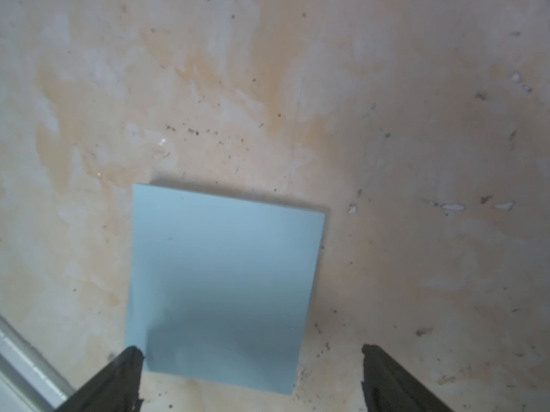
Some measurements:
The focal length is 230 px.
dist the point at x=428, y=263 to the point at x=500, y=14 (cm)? 9.4 cm
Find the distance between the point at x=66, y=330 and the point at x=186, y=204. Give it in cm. 8.6 cm
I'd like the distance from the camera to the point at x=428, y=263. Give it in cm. 10.7 cm
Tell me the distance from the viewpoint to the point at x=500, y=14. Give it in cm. 9.9 cm
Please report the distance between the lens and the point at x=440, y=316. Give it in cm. 11.0 cm
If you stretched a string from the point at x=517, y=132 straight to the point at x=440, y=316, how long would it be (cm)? 7.8 cm
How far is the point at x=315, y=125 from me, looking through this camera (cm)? 9.9 cm
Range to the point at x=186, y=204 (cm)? 8.9 cm
